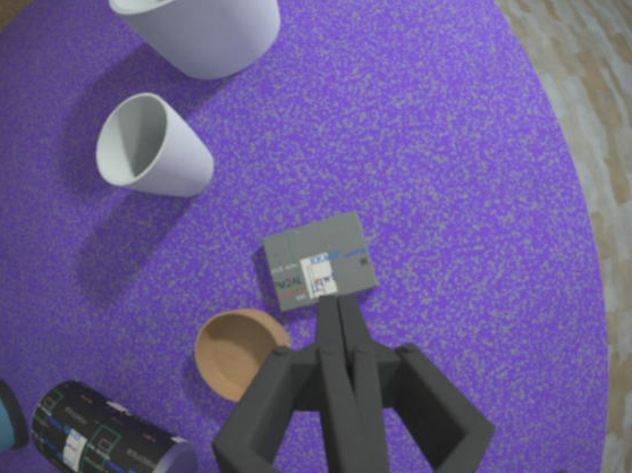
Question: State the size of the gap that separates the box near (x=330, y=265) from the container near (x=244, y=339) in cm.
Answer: 0.8

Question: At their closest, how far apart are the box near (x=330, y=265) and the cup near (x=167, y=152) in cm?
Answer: 5.4

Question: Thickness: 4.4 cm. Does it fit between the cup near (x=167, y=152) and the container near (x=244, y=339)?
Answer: yes

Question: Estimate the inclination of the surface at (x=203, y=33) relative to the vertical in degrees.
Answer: 2

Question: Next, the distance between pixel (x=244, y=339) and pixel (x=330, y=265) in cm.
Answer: 6.9

